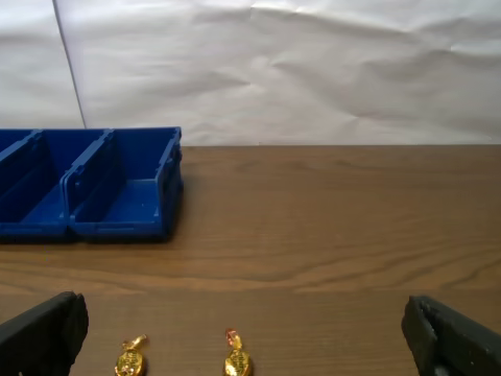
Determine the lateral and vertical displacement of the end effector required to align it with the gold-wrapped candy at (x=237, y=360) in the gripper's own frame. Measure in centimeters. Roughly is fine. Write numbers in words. Left one centimetre / down fifteen centimetres
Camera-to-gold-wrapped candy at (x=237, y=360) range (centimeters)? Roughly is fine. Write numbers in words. Twenty-five centimetres
